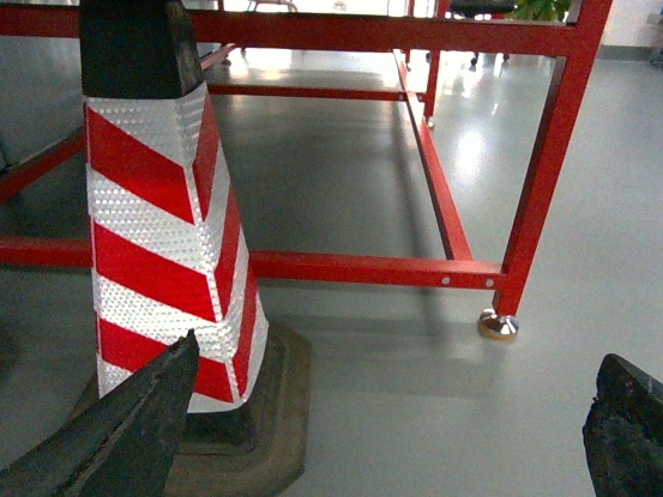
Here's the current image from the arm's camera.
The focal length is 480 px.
* **the point at (301, 363) camera depth (millimetres):** 816
* **depth margin the point at (423, 288) over the point at (175, 310) (millimetres):** 479
* **sensor-to-point at (618, 488) distance (millimetres):** 85
* **closer to camera (the point at (198, 479) vs the point at (203, 234)):** point at (203, 234)
* **camera depth of the point at (517, 266) (millimetres):** 851
